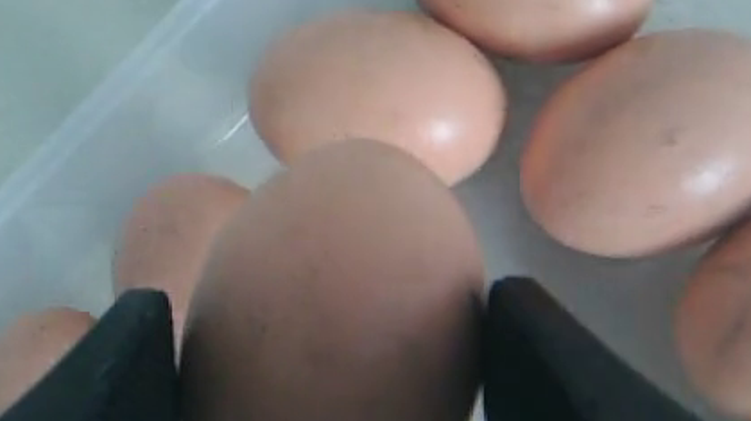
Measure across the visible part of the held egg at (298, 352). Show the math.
Physical size ≈ 3.8 cm
Edges: (181, 352), (479, 352)
Size in the image = 479 − 181 = 298 px
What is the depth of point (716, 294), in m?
0.16
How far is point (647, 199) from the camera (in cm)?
16.7
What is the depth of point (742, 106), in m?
0.17
